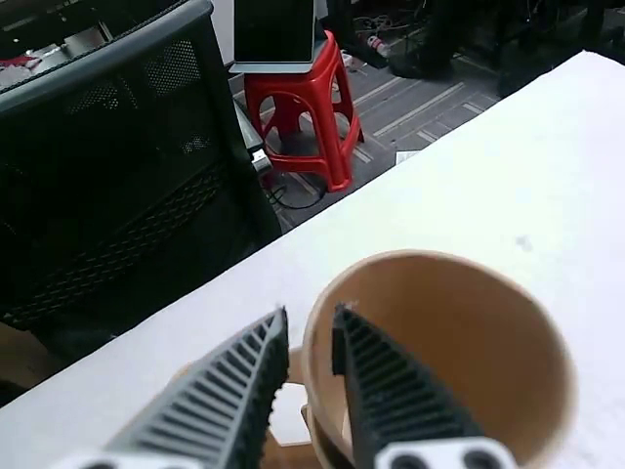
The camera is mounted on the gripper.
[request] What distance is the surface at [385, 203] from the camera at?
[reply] 470 mm or so.
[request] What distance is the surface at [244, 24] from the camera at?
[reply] 1278 mm or so.
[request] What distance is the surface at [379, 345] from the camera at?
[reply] 110 mm or so.
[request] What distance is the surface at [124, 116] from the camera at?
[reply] 479 mm or so.
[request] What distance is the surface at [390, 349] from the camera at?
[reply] 109 mm or so.
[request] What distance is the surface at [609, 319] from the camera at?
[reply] 349 mm or so.
